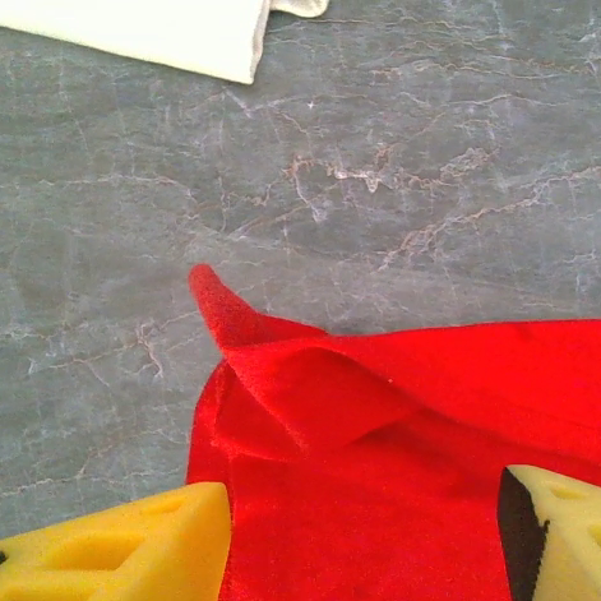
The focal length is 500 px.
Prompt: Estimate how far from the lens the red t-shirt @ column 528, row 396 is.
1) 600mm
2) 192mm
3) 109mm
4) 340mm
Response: 2)

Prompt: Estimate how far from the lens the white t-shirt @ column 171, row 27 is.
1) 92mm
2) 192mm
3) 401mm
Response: 2)

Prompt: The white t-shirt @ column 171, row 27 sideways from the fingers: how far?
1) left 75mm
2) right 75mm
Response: 1)

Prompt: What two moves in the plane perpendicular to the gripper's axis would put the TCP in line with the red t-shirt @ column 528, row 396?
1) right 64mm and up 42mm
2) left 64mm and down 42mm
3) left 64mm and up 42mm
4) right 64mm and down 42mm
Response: 4)

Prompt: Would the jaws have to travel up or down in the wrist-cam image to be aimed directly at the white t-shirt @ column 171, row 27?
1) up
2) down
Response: 1)

